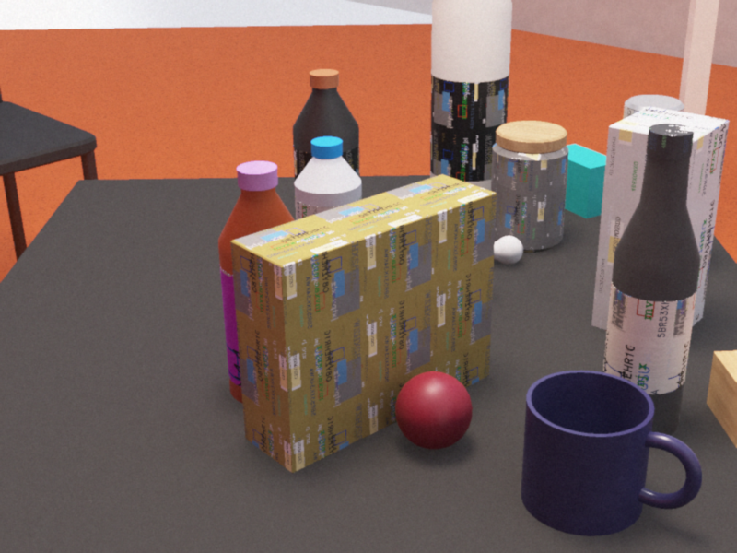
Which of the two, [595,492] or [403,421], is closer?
[595,492]

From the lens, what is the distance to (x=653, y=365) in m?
0.744

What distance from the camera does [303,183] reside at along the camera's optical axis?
1000mm

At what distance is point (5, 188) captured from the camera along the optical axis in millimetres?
2356

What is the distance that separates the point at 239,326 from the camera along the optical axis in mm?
736

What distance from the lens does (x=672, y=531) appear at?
0.675m

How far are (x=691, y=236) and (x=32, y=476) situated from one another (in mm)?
497

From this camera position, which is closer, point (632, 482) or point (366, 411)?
point (632, 482)

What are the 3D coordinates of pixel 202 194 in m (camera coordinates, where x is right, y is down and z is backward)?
(-0.204, -0.100, -1.266)

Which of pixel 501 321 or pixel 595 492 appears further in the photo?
pixel 501 321

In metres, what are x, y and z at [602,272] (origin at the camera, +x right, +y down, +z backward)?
(0.207, -0.004, -0.911)

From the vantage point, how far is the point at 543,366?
0.873 metres

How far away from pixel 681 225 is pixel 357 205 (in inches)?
9.11

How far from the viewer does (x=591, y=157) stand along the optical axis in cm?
118.8

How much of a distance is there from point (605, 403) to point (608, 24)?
14.322ft

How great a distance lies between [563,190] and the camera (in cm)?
107.5

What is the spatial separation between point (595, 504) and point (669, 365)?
138 mm

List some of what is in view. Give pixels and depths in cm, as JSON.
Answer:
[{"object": "box", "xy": [360, 312], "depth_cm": 73.3}, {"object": "mug", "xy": [594, 465], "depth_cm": 64.9}]
